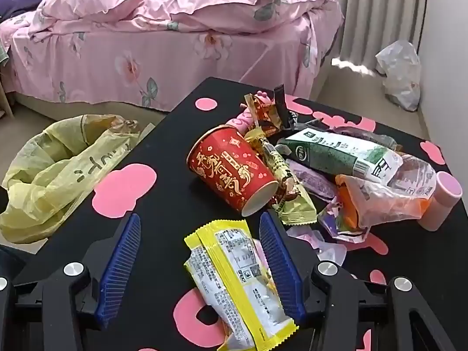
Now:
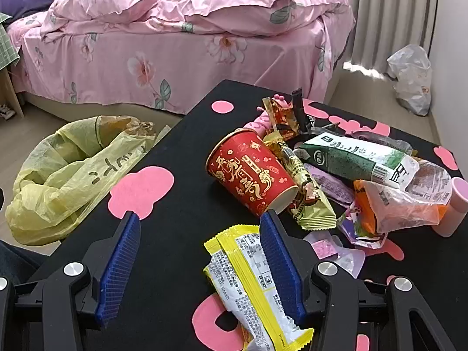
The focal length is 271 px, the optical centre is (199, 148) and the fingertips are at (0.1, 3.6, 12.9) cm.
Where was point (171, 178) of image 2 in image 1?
[153, 175]
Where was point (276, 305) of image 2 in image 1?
[256, 299]
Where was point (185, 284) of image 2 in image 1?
[166, 278]
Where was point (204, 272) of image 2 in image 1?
[185, 267]
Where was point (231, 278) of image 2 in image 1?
[210, 272]
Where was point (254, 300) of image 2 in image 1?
[233, 295]
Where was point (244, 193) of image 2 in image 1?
[223, 189]
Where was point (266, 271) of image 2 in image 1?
[245, 265]
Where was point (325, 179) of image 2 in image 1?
[307, 175]
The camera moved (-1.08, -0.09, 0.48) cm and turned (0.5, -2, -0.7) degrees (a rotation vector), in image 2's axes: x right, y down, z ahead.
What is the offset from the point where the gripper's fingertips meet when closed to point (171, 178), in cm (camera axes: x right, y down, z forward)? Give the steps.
In image 1: (153, 175)
Lens distortion: small
With the camera's turn undone = (153, 175) rotated by (-0.5, 2, 0.7) degrees = (162, 177)
Shift in x = 162 − 171 = -9 px, too small to triangulate
Depth ≈ 32.4 cm
Right of the camera = (x − centre x) × depth / focal length = (171 − 199) × 32.4 / 271 = -3.3 cm
Down from the camera = (y − centre y) × depth / focal length = (178 − 148) × 32.4 / 271 = 3.6 cm
Offset = (right, down, depth) − fingertips = (-3.3, 3.6, 32.4) − (0.1, 3.6, 12.9) = (-3.4, 0.0, 19.5) cm
Would the fingertips close on that exact spot? no
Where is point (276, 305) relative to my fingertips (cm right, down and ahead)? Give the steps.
In image 1: (256, 299)
Lens distortion: too large to triangulate
Depth ≈ 17.9 cm
Right of the camera ≈ 6.0 cm
Down from the camera ≈ 12.2 cm
Offset = (right, down, depth) − fingertips = (6.0, 12.2, 17.9) − (0.1, 3.6, 12.9) = (5.9, 8.6, 5.0) cm
Would the fingertips close on that exact spot? no
